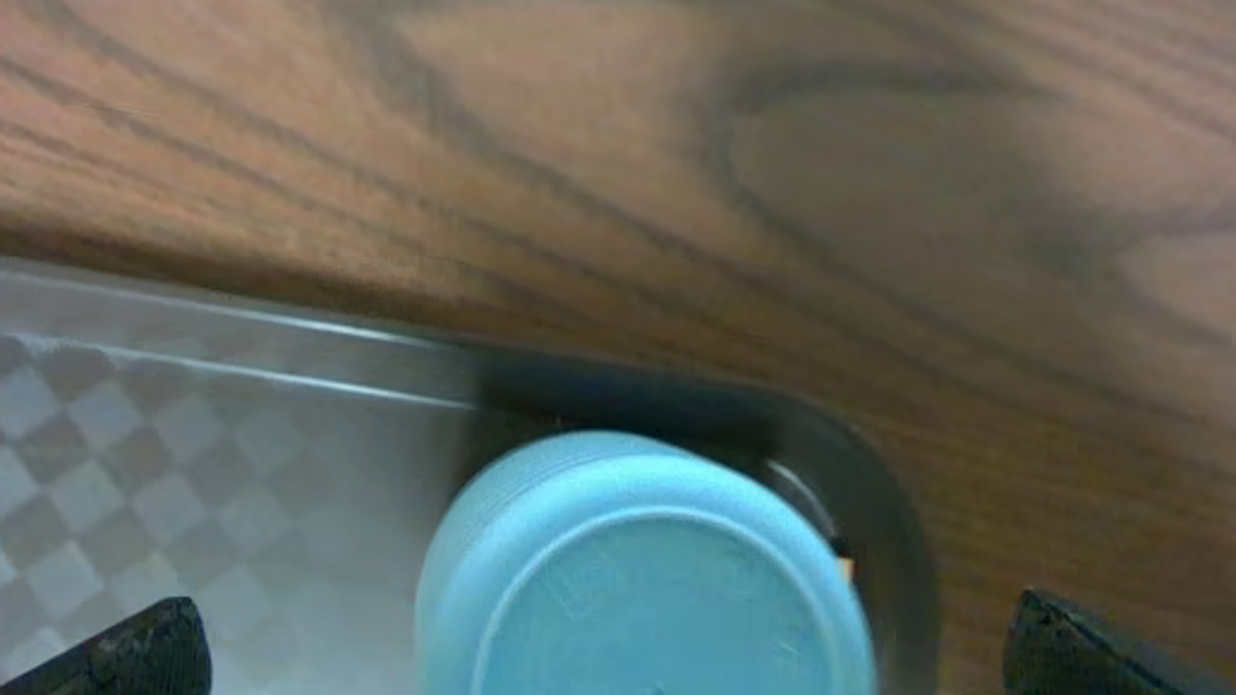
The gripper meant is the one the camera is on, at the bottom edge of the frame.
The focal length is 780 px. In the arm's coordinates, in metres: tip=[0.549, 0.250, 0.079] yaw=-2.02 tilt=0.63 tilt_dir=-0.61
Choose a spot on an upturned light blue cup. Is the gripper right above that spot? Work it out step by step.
Upturned light blue cup: at (655, 648)
Spot straight below the gripper: (609, 663)
Error right in the image ≈ 0.005 m
Error up in the image ≈ 0.003 m
Image right, in the arm's axes = (cos(yaw), sin(yaw)) = (cos(-2.02), sin(-2.02)) = (-0.434, -0.901)
Image up, in the arm's axes = (-sin(yaw), cos(yaw)) = (0.901, -0.434)
Move = error right * image right + error up * image up = 0.005 * (-0.434, -0.901) + 0.003 * (0.901, -0.434) = (0.001, -0.006) m
Target = tip + move = (0.549, 0.250) + (0.001, -0.006) = (0.550, 0.244) m
Distance to move = sqrt(0.001^2 + (-0.006)^2) = 0.006 m
Lined up (within 0.02 m)? 0.006 < 0.02, so yes
